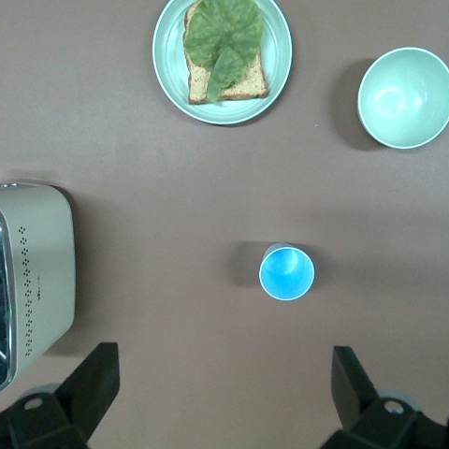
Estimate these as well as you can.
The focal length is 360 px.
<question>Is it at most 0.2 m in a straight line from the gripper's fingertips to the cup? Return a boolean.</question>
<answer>False</answer>
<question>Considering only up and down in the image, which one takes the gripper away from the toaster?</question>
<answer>Down</answer>
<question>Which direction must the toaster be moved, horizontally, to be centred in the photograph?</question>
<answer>Right</answer>
